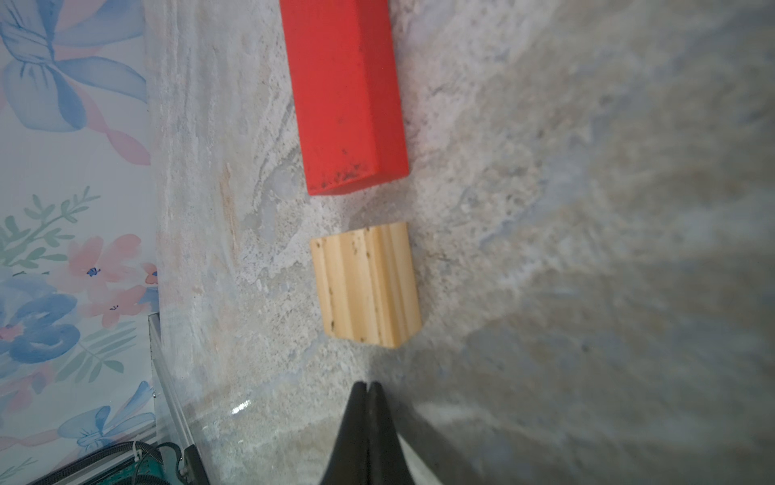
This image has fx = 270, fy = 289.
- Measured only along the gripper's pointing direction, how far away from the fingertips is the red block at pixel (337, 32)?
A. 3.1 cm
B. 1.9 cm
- B.
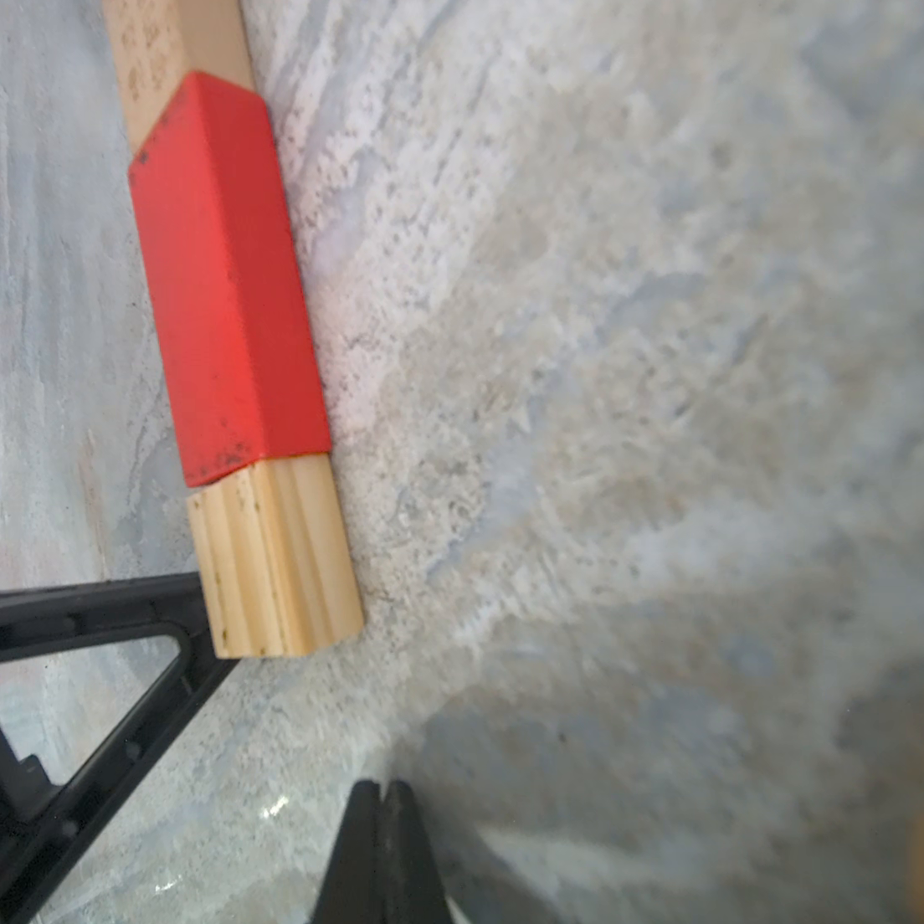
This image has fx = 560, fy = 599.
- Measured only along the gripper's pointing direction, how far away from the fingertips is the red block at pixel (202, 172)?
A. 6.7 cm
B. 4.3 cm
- B.
